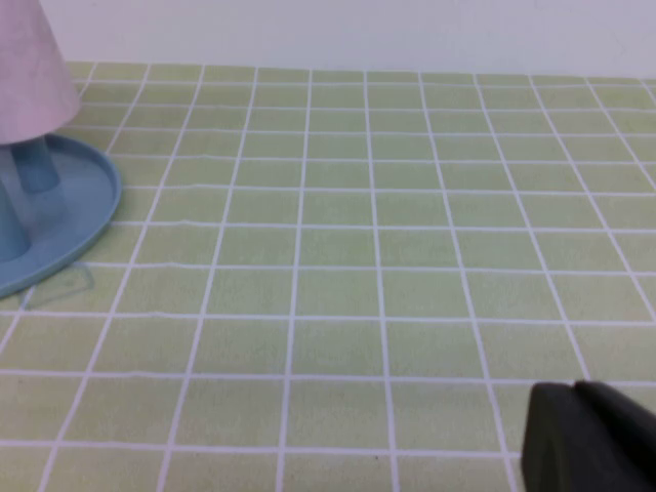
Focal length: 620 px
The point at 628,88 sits 54.5 centimetres from the camera.
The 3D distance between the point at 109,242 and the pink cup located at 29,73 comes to 10.5 centimetres.
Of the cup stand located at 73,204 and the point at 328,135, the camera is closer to the cup stand located at 73,204.
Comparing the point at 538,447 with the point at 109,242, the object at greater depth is the point at 109,242.
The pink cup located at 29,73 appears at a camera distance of 34.7 centimetres.
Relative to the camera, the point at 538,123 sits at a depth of 50.4 centimetres.
